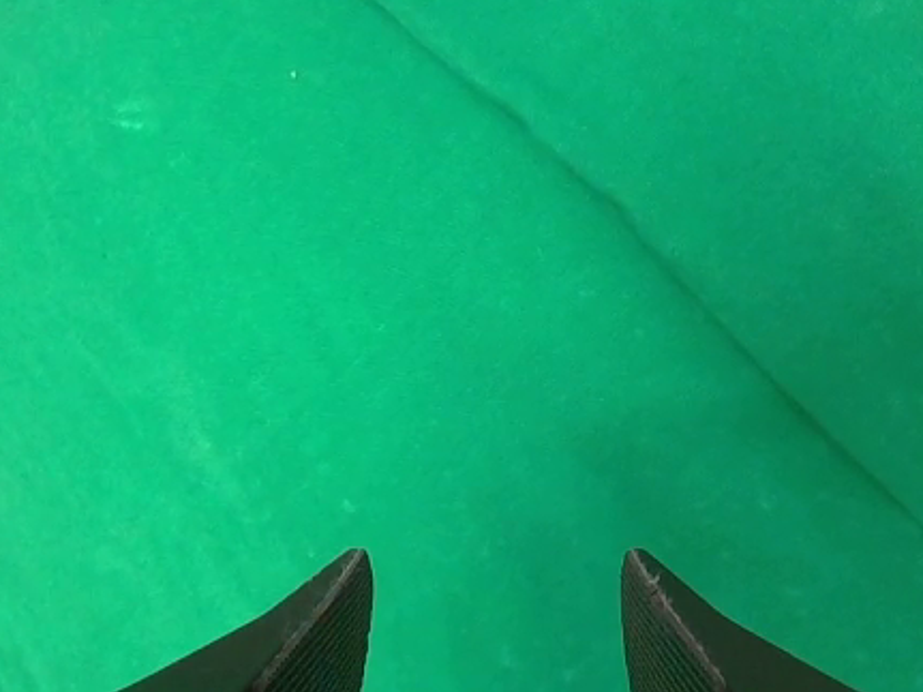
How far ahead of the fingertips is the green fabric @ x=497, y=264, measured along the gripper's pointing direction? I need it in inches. 3.7 inches more.
